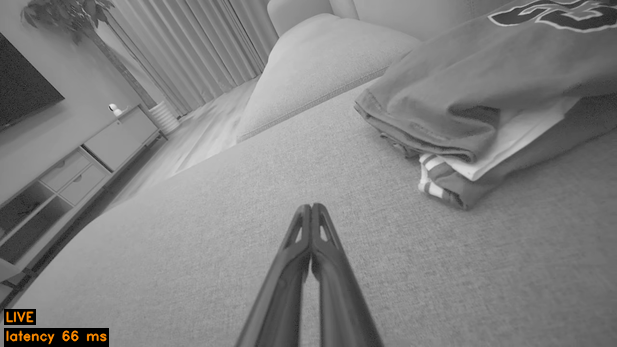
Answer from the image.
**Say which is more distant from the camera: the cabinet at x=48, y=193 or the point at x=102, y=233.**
the cabinet at x=48, y=193

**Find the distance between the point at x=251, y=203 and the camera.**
approx. 25.5 centimetres

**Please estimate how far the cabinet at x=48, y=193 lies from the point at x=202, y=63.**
approx. 255.2 centimetres

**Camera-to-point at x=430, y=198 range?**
approx. 16.9 centimetres

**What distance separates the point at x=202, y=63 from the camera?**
approx. 335.2 centimetres

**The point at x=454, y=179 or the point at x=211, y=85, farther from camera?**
the point at x=211, y=85

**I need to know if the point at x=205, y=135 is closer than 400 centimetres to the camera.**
yes

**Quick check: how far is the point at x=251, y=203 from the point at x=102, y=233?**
approx. 35.3 centimetres

